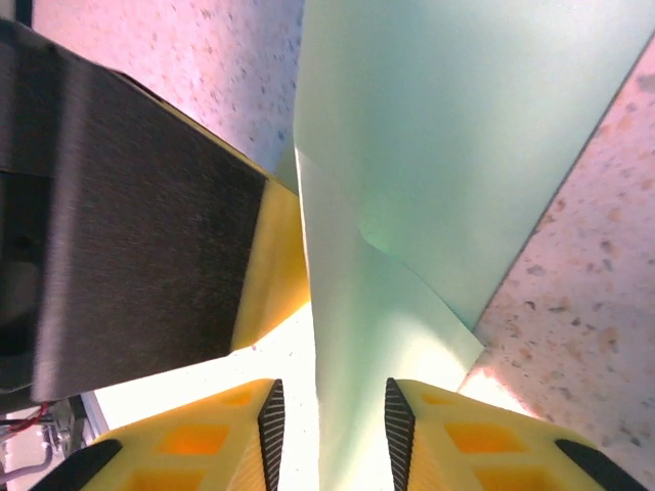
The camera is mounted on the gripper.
The spot at (249, 105) sits 17.3 centimetres from the camera.
The range from the camera to the dark block at pixel (134, 206) is 6.6 centimetres.
The z-distance from the camera to the spot at (587, 126) is 8.5 centimetres.
The direct distance between the spot at (421, 409) and the dark block at pixel (134, 206) works out to 6.1 centimetres.
